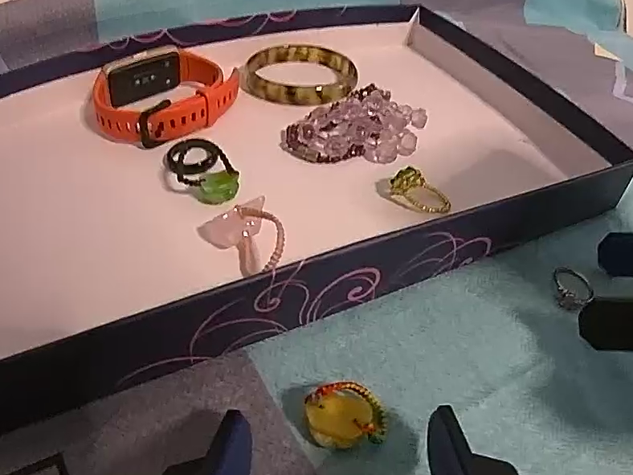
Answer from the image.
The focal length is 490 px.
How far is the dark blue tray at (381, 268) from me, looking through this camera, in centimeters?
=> about 14.9 centimeters
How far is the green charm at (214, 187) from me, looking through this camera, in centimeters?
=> about 17.8 centimeters
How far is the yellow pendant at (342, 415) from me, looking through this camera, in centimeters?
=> about 12.8 centimeters
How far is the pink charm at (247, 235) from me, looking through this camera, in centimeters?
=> about 17.4 centimeters
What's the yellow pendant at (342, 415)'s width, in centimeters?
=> about 2.2 centimeters
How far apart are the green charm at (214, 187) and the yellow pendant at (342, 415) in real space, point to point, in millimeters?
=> about 100 millimeters
